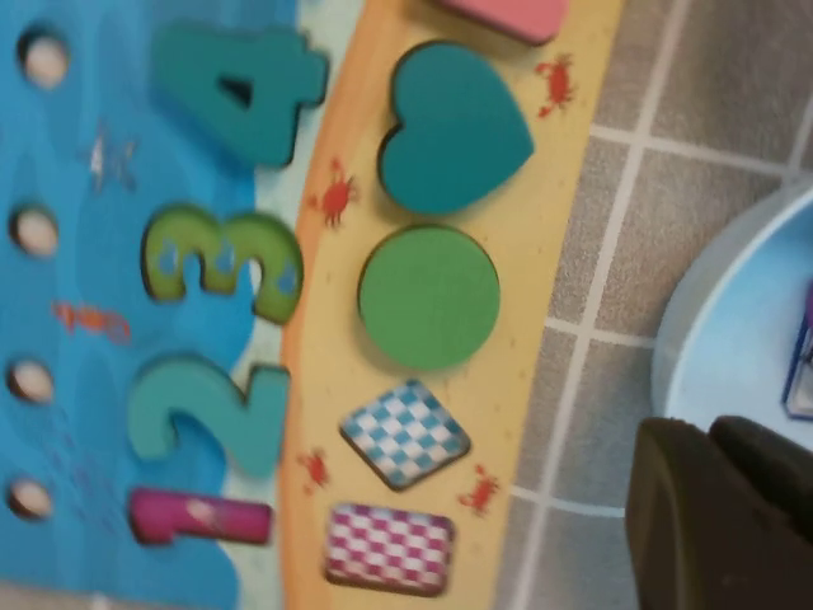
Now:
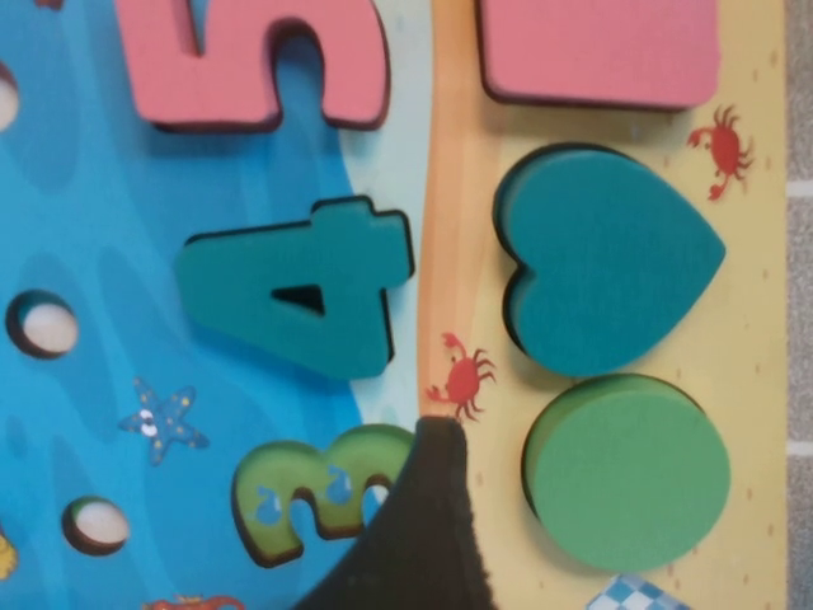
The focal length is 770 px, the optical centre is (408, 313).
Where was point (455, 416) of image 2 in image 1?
[323, 223]
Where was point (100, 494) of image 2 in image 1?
[45, 208]
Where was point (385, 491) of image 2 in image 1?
[258, 269]
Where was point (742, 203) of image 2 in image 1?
[558, 126]
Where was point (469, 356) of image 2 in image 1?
[345, 180]
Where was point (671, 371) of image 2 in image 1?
[481, 235]
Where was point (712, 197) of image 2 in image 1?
[540, 114]
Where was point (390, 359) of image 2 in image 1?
[288, 162]
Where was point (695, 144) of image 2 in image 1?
[539, 73]
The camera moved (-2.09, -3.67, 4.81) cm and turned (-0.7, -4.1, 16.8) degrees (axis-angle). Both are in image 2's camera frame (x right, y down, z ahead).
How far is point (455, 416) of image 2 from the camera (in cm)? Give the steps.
Same point in image 1: (323, 223)
Lens distortion: small
Corrected for the turn = (323, 223) rotated by (0.7, 4.1, -16.8) degrees = (354, 234)
Shift in y = 234 − 416 = -182 px
Pixels from centre = 234 − 313 = -79 px
Depth = (focal length × move down − pixels from centre × move ahead) / shift = (770 × (-3.67) − (-79) × 4.81) / (-182) = (-2825.9 − (-379.99)) / (-182) = -2445.91 / (-182) = 13.4 cm
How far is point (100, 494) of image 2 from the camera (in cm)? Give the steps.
Same point in image 1: (45, 208)
Lens distortion: small
Corrected for the turn = (45, 208) rotated by (0.7, 4.1, -16.8) degrees = (94, 300)
Shift in y = 300 − 494 = -194 px
Pixels from centre = 300 − 313 = -13 px
Depth = (focal length × move down − pixels from centre × move ahead) / shift = (770 × (-3.67) − (-13) × 4.81) / (-194) = (-2825.9 − (-62.53)) / (-194) = -2763.37 / (-194) = 14.2 cm
